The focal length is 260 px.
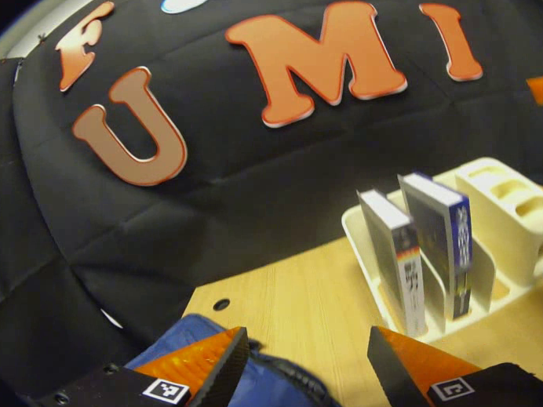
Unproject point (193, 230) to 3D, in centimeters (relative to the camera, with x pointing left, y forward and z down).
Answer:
(21.7, 66.5, 8.1)

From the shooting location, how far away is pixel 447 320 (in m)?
0.29

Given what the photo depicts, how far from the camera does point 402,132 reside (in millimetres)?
527

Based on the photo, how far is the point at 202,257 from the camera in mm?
712

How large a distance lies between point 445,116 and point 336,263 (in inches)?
20.87

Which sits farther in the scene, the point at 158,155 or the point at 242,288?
the point at 242,288

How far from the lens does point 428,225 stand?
30.6 centimetres

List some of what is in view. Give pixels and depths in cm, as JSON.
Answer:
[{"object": "wooden bench", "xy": [304, 304], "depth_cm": 51.5}, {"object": "cream holder", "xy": [515, 214], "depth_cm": 25.9}, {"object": "cream bookshelf", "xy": [366, 249], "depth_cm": 42.3}]

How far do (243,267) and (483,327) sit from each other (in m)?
0.65

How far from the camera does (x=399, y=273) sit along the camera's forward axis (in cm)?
26.7

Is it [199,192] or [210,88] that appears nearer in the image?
[210,88]

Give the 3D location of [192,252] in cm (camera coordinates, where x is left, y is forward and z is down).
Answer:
(23.5, 70.0, 15.8)

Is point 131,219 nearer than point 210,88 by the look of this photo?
No

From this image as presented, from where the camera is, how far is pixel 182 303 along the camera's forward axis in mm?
760

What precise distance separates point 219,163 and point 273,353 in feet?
1.56

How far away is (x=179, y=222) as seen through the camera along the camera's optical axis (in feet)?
2.14

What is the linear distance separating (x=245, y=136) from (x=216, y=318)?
519mm

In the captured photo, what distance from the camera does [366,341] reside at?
34.7 centimetres
